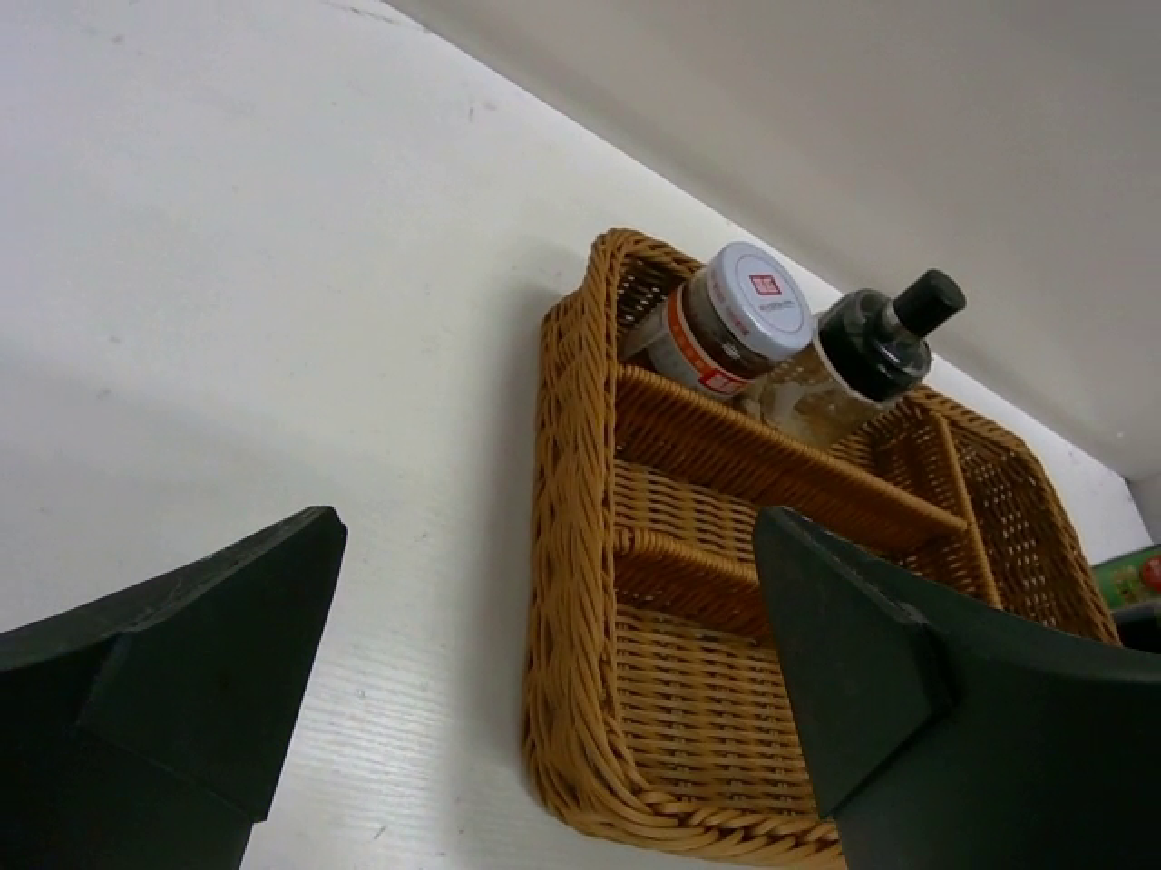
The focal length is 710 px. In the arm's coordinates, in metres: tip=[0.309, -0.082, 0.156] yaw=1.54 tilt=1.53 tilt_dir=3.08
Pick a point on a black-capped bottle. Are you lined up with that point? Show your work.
Black-capped bottle: at (871, 345)
Spot straight below the gripper: (339, 699)
Error right in the image ≈ 0.195 m
Error up in the image ≈ 0.171 m
Image right, in the arm's axes = (cos(yaw), sin(yaw)) = (cos(1.54), sin(1.54)) = (0.031, 1.000)
Image up, in the arm's axes = (-sin(yaw), cos(yaw)) = (-1.000, 0.031)
Move = error right * image right + error up * image up = 0.195 * (0.031, 1.000) + 0.171 * (-1.000, 0.031) = (-0.165, 0.200) m
New position = tip + move = (0.309, -0.082) + (-0.165, 0.200) = (0.144, 0.118) m
Distance to move = sqrt((-0.165)^2 + 0.200^2) = 0.259 m
Lined up (within 0.02 m)? 0.259 >= 0.02, so no
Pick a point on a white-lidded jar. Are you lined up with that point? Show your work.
White-lidded jar: at (744, 312)
Spot straight below the gripper: (339, 699)
Error right in the image ≈ 0.119 m
Error up in the image ≈ 0.162 m
Image right, in the arm's axes = (cos(yaw), sin(yaw)) = (cos(1.54), sin(1.54)) = (0.031, 1.000)
Image up, in the arm's axes = (-sin(yaw), cos(yaw)) = (-1.000, 0.031)
Move = error right * image right + error up * image up = 0.119 * (0.031, 1.000) + 0.162 * (-1.000, 0.031) = (-0.158, 0.124) m
New position = tip + move = (0.309, -0.082) + (-0.158, 0.124) = (0.151, 0.042) m
Distance to move = sqrt((-0.158)^2 + 0.124^2) = 0.201 m
Lined up (within 0.02 m)? 0.201 >= 0.02, so no
